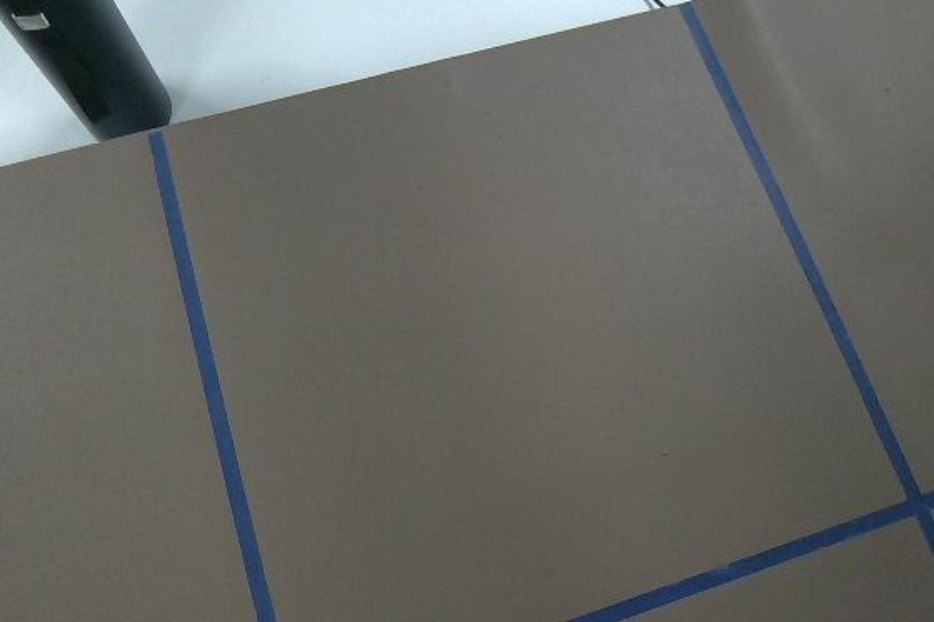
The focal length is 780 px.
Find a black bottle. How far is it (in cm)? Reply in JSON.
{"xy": [79, 49], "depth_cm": 51.9}
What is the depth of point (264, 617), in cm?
44.7
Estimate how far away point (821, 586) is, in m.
0.468
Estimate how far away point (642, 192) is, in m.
0.542
